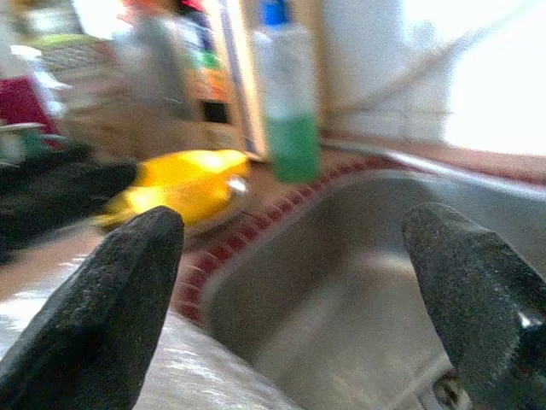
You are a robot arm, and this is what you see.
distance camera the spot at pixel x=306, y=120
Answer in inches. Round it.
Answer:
Somewhere near 15 in.
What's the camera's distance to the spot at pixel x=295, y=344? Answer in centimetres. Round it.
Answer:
It's roughly 40 cm from the lens.
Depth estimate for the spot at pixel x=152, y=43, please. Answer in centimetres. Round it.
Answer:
About 42 cm from the camera.
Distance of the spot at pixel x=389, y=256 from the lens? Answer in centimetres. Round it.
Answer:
It's about 48 cm away.
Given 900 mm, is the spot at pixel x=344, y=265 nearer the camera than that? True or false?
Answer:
true
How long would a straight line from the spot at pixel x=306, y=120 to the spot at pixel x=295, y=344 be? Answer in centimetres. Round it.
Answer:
~26 cm
